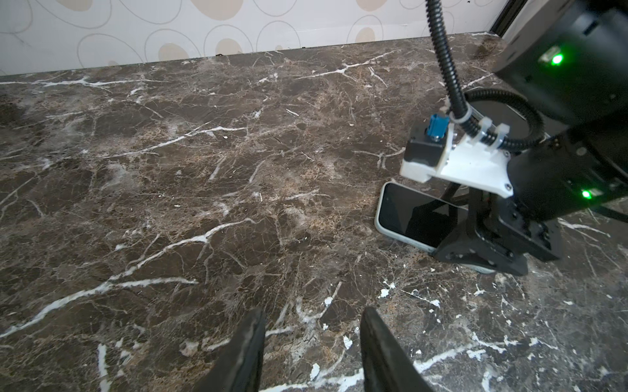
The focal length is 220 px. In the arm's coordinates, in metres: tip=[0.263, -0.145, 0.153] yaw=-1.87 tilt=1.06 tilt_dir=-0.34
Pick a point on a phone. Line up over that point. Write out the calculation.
Phone: pixel (415, 218)
Spot straight below the gripper: (298, 340)
Gap right in the image ≈ 0.147 m
Gap up in the image ≈ 0.123 m
Image right, in the arm's axes = (cos(yaw), sin(yaw)) = (cos(-1.87), sin(-1.87)) = (-0.295, -0.956)
Image up, in the arm's axes = (-sin(yaw), cos(yaw)) = (0.956, -0.295)
Move = gap right · image right + gap up · image up = 0.147 · (-0.295, -0.956) + 0.123 · (0.956, -0.295) = (0.074, -0.177) m
Target = tip + move = (0.263, -0.145) + (0.074, -0.177) = (0.337, -0.322) m
Distance to move = √(0.074² + (-0.177)²) = 0.192 m
Lined up before the move (within 0.02 m)? 0.192 ≥ 0.02, so no
